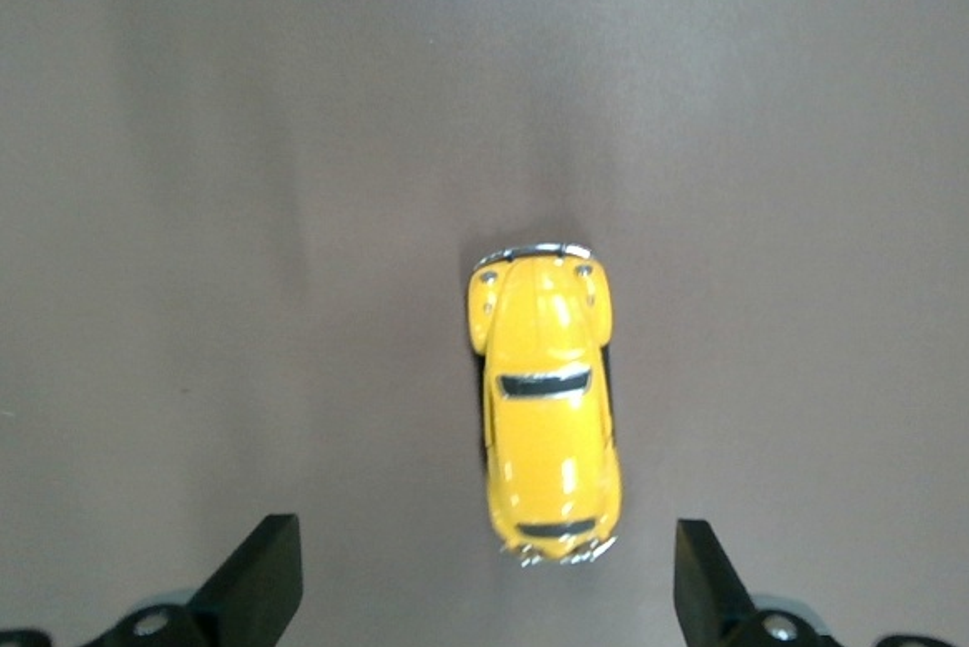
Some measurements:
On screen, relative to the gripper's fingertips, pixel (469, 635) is lower.
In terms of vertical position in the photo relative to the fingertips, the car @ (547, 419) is further up.
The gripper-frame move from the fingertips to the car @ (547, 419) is 1 centimetre to the right, 2 centimetres up and 4 centimetres forward.
